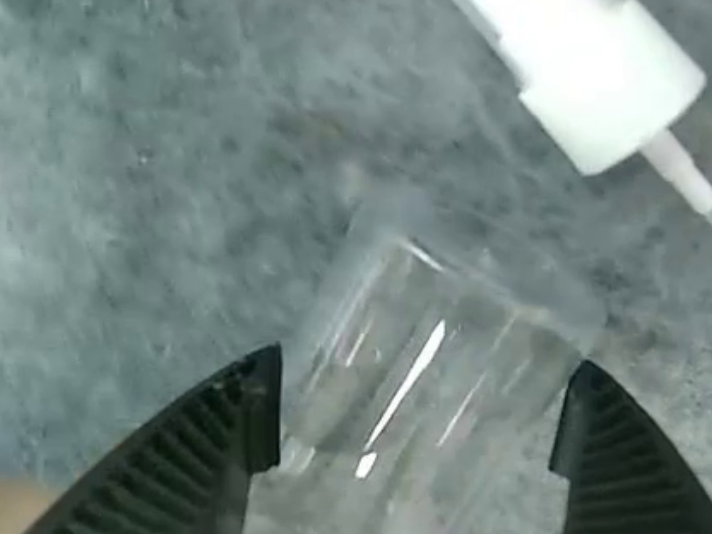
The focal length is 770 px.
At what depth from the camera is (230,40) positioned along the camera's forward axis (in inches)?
5.56

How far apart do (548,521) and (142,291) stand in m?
0.095

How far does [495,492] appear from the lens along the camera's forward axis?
0.159 meters

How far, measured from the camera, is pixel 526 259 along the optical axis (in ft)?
0.478

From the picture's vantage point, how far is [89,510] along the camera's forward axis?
93mm

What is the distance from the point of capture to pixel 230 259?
15.4 cm

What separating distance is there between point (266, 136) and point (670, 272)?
0.262 feet

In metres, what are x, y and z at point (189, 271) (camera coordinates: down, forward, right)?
(0.001, 0.155, -0.033)

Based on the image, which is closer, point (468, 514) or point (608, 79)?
point (608, 79)

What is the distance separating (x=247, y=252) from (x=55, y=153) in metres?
0.042

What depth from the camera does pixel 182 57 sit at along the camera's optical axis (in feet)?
0.470

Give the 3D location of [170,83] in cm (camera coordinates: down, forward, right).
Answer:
(-3.5, 14.5, -3.5)

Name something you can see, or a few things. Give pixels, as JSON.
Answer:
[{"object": "bottle", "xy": [392, 432]}]

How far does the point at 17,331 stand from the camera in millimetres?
164

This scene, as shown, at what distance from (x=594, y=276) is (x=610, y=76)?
40mm

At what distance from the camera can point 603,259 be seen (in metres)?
0.144

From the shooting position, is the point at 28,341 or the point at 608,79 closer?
the point at 608,79
